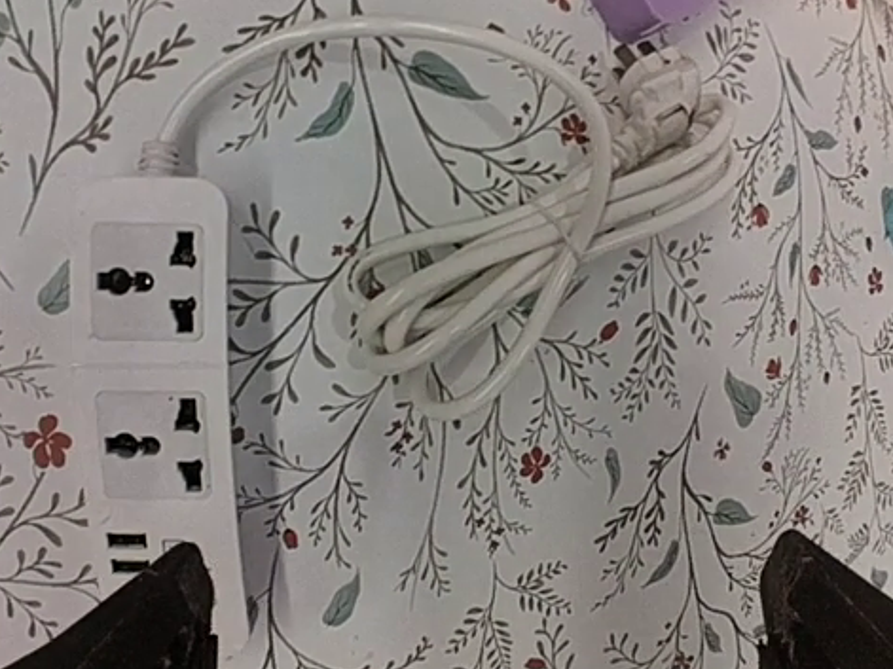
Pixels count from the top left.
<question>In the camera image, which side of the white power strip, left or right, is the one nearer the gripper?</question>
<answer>Right</answer>
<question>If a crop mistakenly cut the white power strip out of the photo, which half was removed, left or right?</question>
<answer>Left</answer>
